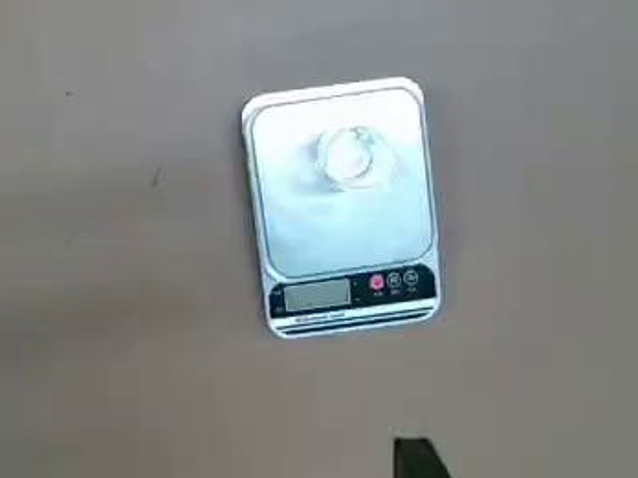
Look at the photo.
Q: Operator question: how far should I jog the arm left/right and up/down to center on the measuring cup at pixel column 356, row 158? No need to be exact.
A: right: 0.11 m / up: 0.04 m
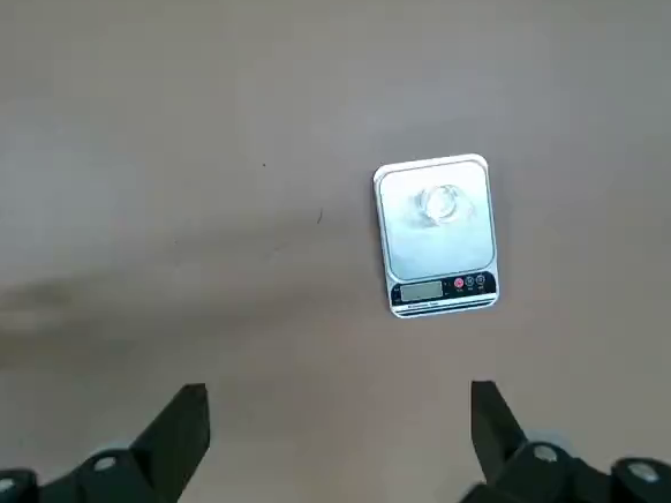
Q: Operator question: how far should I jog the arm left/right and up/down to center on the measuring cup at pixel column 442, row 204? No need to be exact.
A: right: 0.10 m / up: 0.04 m
